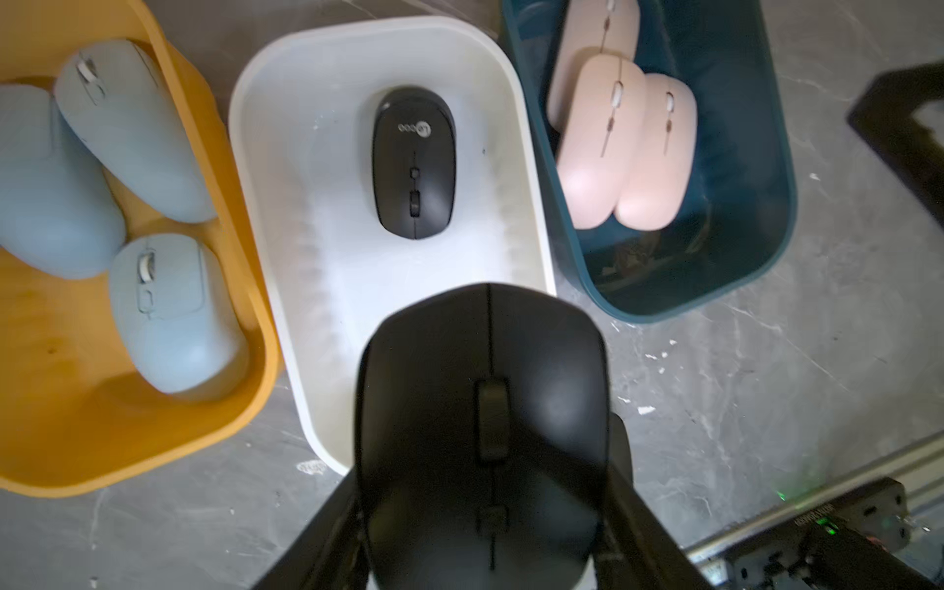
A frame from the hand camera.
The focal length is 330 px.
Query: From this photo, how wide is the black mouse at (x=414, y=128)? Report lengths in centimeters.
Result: Something like 5.6cm.
